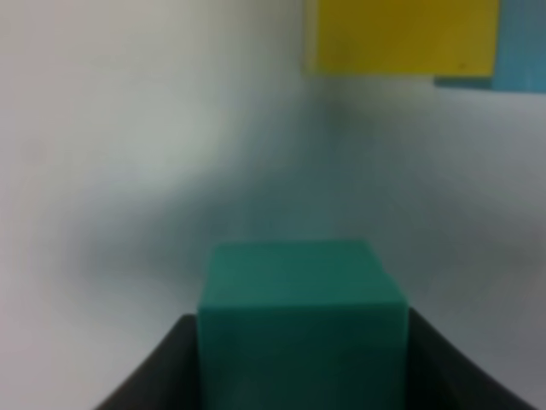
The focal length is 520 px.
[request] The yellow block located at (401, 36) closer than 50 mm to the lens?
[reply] no
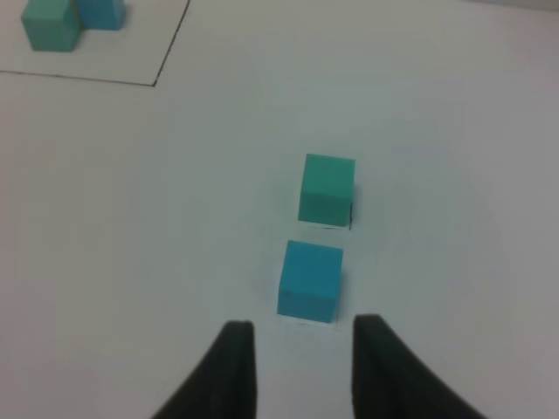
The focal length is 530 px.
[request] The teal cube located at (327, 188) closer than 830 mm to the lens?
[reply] yes
